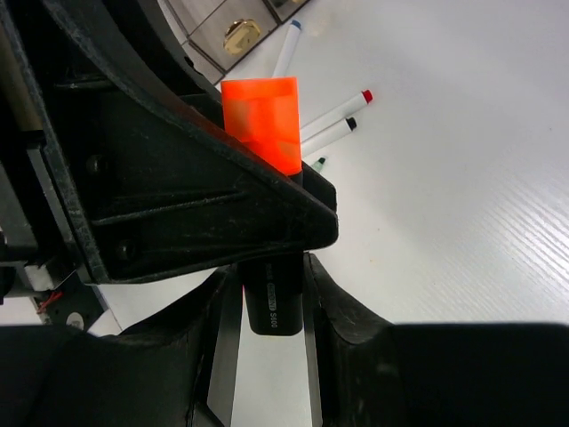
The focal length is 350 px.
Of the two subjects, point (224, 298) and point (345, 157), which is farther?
point (345, 157)

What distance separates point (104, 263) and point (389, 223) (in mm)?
234

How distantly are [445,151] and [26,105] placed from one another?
277mm

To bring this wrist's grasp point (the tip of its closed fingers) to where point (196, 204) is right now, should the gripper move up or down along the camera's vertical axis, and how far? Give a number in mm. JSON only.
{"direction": "up", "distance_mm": 23}

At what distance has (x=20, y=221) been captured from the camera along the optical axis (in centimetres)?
10.1

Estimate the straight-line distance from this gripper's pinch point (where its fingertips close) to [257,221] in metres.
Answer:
0.042

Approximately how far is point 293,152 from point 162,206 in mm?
47

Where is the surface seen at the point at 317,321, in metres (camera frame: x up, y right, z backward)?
(-0.024, 0.007, -0.081)

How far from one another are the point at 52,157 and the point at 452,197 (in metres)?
0.267

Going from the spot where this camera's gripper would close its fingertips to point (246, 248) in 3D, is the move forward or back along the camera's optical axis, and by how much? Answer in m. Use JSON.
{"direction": "back", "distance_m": 0.036}

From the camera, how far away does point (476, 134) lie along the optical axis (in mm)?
276

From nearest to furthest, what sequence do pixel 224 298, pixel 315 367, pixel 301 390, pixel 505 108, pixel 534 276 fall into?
pixel 315 367 < pixel 224 298 < pixel 534 276 < pixel 505 108 < pixel 301 390

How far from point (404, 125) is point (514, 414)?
0.979 feet

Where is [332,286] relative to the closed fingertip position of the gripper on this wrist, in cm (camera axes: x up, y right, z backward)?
(-0.1, 1.9, 4.5)

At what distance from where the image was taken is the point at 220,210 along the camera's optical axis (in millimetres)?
109

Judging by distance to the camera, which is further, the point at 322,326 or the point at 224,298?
the point at 224,298

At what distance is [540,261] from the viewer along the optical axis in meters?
0.247

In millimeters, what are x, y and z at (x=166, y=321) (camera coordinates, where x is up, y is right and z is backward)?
(-24, -27, -80)

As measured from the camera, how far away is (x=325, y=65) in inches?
13.36

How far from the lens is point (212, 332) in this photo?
0.271ft

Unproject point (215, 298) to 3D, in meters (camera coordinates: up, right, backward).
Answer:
(-0.022, -0.019, -0.095)

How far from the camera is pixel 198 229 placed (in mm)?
111

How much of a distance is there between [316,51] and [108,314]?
0.368 m

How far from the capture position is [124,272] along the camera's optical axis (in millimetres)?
111

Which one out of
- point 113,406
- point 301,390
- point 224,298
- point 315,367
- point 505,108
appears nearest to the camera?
point 113,406

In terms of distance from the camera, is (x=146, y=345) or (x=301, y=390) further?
(x=301, y=390)

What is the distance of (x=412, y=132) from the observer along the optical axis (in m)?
0.297
